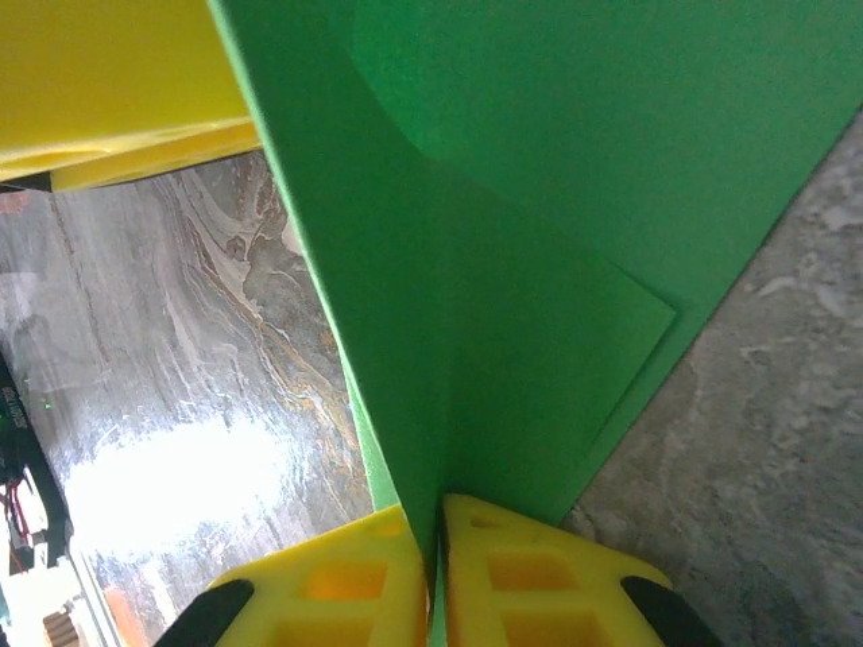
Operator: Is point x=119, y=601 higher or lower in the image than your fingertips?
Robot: Lower.
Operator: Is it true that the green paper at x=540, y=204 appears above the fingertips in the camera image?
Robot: Yep.
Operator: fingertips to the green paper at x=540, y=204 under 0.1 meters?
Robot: Yep.
